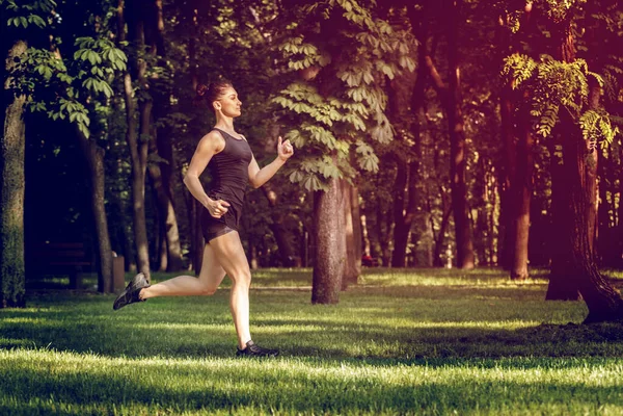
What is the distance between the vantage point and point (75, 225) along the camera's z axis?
3994 centimetres

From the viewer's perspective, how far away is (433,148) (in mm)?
48719

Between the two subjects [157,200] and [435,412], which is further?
[157,200]

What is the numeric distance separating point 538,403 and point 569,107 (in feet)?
25.7

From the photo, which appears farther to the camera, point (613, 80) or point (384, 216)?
point (384, 216)

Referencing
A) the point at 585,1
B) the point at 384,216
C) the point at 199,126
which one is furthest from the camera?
the point at 384,216

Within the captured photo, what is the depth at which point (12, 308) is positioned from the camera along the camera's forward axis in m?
17.4

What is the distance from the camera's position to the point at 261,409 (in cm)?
634

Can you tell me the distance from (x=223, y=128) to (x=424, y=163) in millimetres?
40111

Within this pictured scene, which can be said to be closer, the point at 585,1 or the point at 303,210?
the point at 585,1

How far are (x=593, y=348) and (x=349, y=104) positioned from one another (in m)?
7.65

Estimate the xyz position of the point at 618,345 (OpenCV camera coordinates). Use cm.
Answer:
(331, 149, 1101)

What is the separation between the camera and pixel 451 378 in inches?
302

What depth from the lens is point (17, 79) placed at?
16609mm

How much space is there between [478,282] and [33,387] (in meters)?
21.6

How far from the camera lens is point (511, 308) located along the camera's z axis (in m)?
17.6

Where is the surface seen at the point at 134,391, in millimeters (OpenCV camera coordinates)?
(-1252, 1296, 7207)

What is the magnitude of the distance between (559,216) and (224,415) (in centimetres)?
891

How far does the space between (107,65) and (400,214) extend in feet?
95.0

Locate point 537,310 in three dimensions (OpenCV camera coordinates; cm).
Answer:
(377, 171, 1702)

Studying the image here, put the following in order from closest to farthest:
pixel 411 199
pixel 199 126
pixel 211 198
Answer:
1. pixel 211 198
2. pixel 199 126
3. pixel 411 199

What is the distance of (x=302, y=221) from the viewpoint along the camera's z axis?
49.6 meters

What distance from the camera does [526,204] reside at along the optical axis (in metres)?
30.0
